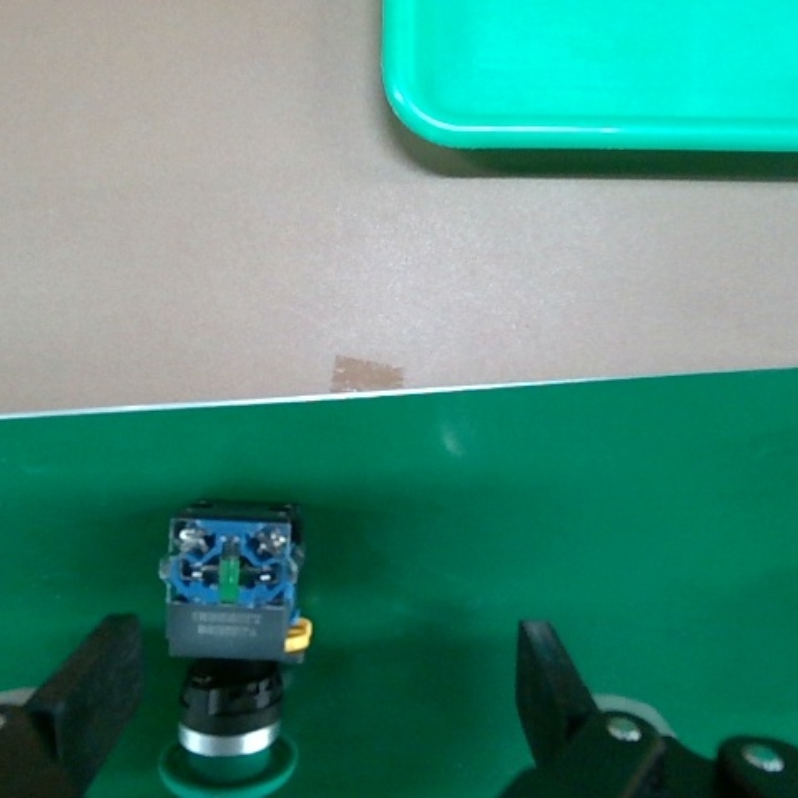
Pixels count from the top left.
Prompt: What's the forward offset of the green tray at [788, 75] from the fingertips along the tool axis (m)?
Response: 0.122 m

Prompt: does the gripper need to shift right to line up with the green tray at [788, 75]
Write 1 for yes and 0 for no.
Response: 1

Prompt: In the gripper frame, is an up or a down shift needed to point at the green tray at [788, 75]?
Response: up

